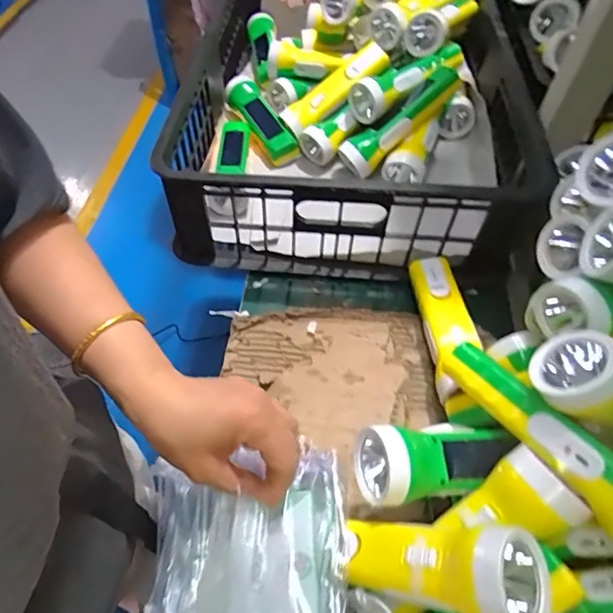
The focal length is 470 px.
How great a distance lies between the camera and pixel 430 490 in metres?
0.34

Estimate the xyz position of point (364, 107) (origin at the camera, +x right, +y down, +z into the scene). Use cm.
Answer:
(7.1, -25.6, 62.0)

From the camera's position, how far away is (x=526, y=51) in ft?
2.04

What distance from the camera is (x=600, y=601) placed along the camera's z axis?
30.7 centimetres

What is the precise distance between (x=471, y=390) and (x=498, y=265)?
0.778 feet

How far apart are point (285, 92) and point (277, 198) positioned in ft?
0.97

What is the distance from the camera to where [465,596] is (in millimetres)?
270

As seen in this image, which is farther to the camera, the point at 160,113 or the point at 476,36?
the point at 160,113

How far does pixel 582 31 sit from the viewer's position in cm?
54.6

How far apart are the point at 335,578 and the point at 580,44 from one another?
1.964 feet

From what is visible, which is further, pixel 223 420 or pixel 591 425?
pixel 591 425

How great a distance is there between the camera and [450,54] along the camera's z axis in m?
0.66

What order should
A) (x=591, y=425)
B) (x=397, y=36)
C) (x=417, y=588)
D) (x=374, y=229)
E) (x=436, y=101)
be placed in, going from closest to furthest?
(x=417, y=588), (x=591, y=425), (x=374, y=229), (x=436, y=101), (x=397, y=36)

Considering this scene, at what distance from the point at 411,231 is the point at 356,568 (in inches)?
12.78

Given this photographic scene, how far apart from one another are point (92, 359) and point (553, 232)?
374 mm

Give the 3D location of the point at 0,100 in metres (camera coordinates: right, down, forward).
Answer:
(-0.193, -0.130, 0.280)

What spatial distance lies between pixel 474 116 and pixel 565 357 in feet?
1.44

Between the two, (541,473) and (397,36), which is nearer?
(541,473)

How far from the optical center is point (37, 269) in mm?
305

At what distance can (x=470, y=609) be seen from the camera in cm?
26.8

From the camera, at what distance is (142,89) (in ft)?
6.66

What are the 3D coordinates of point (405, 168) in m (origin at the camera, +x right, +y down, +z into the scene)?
(0.121, -0.173, 0.605)

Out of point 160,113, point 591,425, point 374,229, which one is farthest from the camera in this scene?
point 160,113
